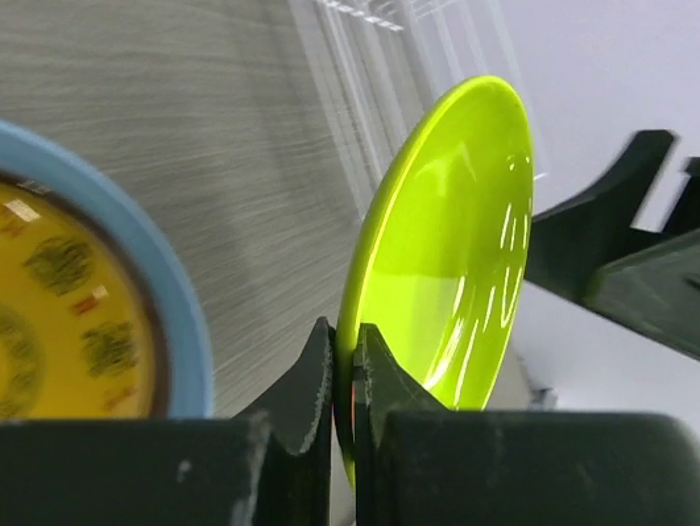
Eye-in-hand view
Prompt: What's the camera-distance offset of pixel [230, 295] beyond pixel [676, 524] in millimetres? Tell me briefly.
Response: Relative to the camera, pixel [230, 295] is deeper than pixel [676, 524] by 278 millimeters.

Prompt: Looking at this photo, is pixel [150, 144] farther from the camera than pixel [23, 119]?
Response: yes

Prompt: depth of pixel [447, 245]
Measure in millimetres. Tell me briefly.
Response: Pixel [447, 245] sits 212 millimeters from the camera.

